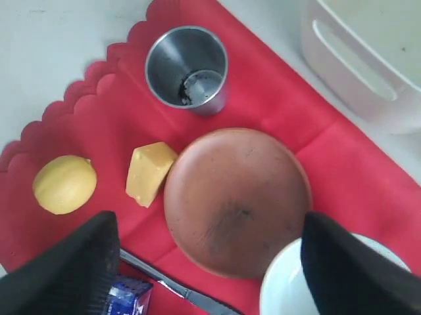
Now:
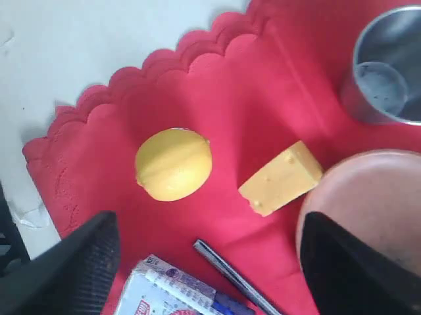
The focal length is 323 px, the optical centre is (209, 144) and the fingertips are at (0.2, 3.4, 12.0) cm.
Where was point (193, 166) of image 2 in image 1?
[73, 181]
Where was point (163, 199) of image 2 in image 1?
[61, 212]
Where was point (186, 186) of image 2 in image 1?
[75, 197]
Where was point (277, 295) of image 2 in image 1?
[168, 268]
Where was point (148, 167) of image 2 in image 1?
[38, 189]
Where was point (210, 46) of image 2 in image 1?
[86, 89]
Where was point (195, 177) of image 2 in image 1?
[80, 189]
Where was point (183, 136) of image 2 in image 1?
[62, 160]
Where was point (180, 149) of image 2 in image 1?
[59, 170]
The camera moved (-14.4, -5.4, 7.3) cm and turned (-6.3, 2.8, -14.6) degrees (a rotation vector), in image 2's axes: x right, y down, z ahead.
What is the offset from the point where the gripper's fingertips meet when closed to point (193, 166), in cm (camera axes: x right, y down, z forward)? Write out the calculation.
Match in image 1: (73, 181)
Lens distortion: small
Without the rotation = (73, 181) rotated by (6.3, -2.8, 14.6) degrees = (54, 108)
Disparity in x = 54 - 193 = -139 px
Pixels from centre = 54 - 209 = -155 px
Depth = (focal length · move right - pixels from centre · move ahead) / disparity = (323 · (-14.4) - (-155) · 7.3) / (-139) = (-4651.2 - (-1131.5)) / (-139) = -3519.7 / (-139) = 25.3 cm
Right of the camera = (x - centre x) · depth / focal length = (193 - 209) · 25.3 / 323 = -1.3 cm
Down from the camera = (y - centre y) · depth / focal length = (166 - 144) · 25.3 / 323 = 1.7 cm
From the fingertips = (right, down, depth) - fingertips = (-1.3, 1.7, 25.3) - (0.2, 3.4, 12.0) = (-1.5, -1.7, 13.3) cm
Would closing now pinch that exact spot? no
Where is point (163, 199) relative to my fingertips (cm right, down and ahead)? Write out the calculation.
Match in image 1: (61, 212)
Lens distortion: small
Without the rotation = (61, 212) rotated by (6.3, -2.8, 14.6) degrees = (35, 135)
Disparity in x = 35 - 163 = -128 px
Pixels from centre = 35 - 209 = -174 px
Depth = (focal length · move right - pixels from centre · move ahead) / disparity = (323 · (-14.4) - (-174) · 7.3) / (-128) = (-4651.2 - (-1270.2)) / (-128) = -3381 / (-128) = 26.4 cm
Right of the camera = (x - centre x) · depth / focal length = (163 - 209) · 26.4 / 323 = -3.8 cm
Down from the camera = (y - centre y) · depth / focal length = (199 - 144) · 26.4 / 323 = 4.5 cm
From the fingertips = (right, down, depth) - fingertips = (-3.8, 4.5, 26.4) - (0.2, 3.4, 12.0) = (-4.0, 1.1, 14.4) cm
Would closing now pinch that exact spot? no
